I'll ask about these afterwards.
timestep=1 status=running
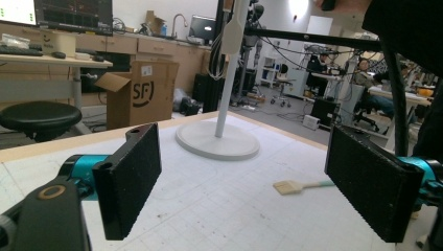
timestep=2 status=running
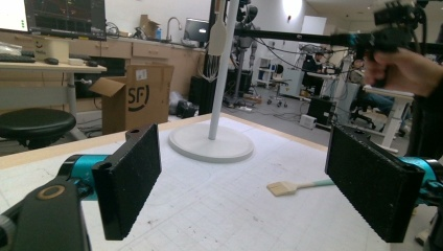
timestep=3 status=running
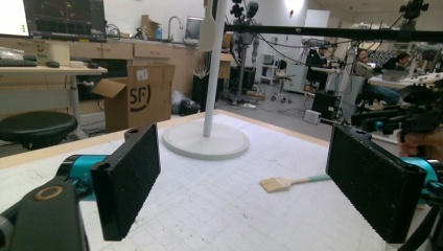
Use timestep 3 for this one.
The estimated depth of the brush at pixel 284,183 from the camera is 40 cm.
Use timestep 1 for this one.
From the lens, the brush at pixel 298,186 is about 41 cm away.
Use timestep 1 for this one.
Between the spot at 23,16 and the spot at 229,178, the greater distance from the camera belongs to the spot at 23,16.
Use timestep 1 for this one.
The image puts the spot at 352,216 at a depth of 36 cm.
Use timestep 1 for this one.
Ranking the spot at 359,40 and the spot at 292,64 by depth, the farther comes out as the spot at 292,64.
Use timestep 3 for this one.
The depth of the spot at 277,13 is 477 cm.
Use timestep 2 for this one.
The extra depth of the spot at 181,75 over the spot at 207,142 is 295 cm.
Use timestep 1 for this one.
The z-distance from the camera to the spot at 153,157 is 9 cm.
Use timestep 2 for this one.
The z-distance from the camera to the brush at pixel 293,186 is 41 cm.
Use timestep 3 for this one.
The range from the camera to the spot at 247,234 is 28 cm.
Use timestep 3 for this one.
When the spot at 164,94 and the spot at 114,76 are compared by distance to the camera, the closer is the spot at 164,94.
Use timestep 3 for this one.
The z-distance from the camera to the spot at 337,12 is 455 cm.
